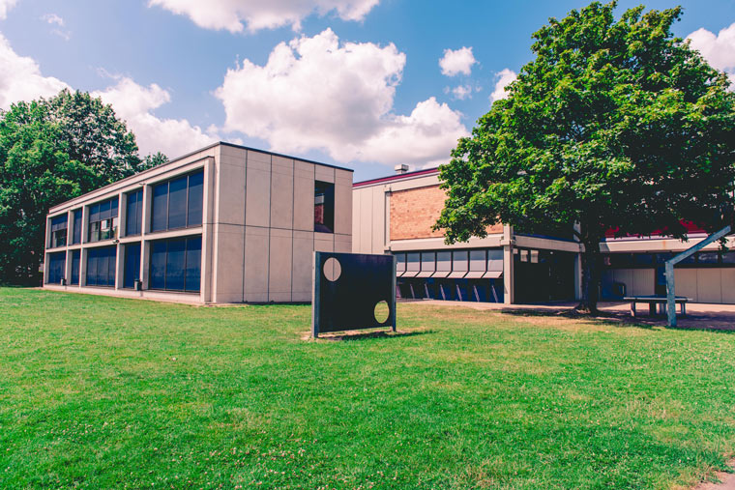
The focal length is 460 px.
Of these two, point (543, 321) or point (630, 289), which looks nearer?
point (543, 321)

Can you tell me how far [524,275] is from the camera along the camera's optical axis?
2644 centimetres

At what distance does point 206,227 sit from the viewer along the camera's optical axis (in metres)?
23.6

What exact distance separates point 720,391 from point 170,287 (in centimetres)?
2576

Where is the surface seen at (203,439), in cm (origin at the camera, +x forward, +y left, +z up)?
(448, 161, -190)

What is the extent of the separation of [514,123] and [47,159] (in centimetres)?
4761

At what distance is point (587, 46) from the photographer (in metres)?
17.2

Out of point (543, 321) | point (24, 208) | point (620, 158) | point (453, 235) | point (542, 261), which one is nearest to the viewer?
point (620, 158)

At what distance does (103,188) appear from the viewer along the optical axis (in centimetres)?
3591

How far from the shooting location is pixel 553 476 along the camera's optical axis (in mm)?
3811

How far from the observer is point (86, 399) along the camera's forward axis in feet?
18.5

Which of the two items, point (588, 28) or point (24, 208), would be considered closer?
point (588, 28)

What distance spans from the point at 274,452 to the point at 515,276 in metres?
23.3

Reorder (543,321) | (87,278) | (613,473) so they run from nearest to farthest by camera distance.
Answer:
(613,473), (543,321), (87,278)

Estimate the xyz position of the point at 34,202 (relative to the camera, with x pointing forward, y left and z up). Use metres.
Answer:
(46.66, 33.96, 4.34)

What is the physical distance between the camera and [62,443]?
170 inches

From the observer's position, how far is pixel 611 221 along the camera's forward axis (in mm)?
17219

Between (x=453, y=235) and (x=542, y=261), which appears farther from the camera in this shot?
(x=542, y=261)

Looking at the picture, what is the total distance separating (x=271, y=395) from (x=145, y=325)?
29.2ft

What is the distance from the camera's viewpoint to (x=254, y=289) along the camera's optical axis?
80.7 ft

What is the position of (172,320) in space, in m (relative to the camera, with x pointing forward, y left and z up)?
(14.80, 6.30, -2.44)

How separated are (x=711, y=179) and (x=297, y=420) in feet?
54.9

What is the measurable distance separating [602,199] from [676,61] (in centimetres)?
640
